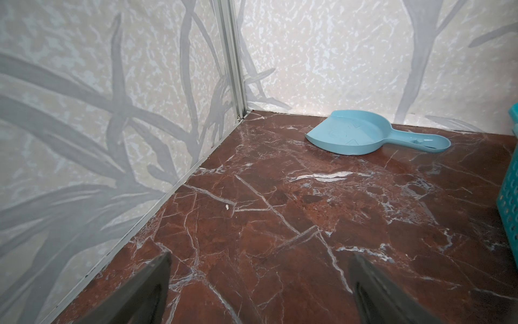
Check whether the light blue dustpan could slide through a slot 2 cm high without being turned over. no
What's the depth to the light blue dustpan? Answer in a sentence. It's about 35.6 cm away.
